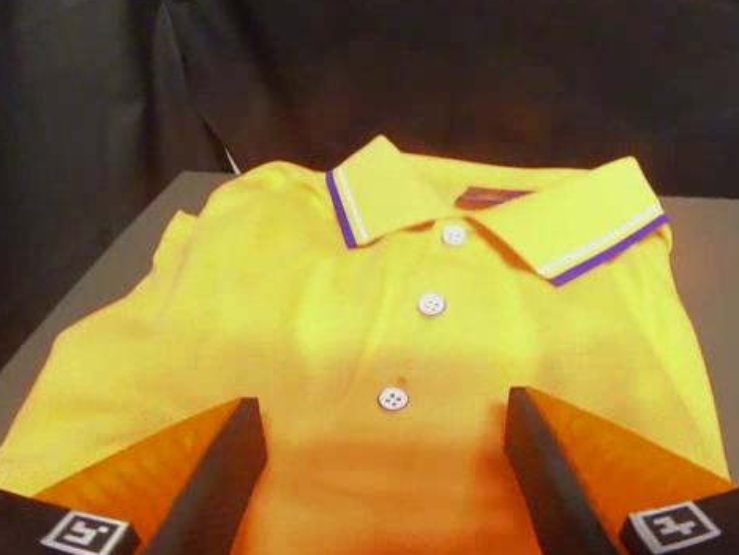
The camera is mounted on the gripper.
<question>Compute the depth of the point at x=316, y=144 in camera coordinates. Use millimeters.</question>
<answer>About 913 millimeters from the camera.</answer>
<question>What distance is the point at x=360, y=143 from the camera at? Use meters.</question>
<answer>Close to 0.881 meters.</answer>
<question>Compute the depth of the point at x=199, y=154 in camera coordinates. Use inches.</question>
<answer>33.9 inches or so.</answer>
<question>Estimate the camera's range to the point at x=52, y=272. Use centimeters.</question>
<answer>The depth is 70.4 centimeters.</answer>
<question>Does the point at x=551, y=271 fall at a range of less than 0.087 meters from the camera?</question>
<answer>No</answer>
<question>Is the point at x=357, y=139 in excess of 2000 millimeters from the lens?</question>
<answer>No</answer>
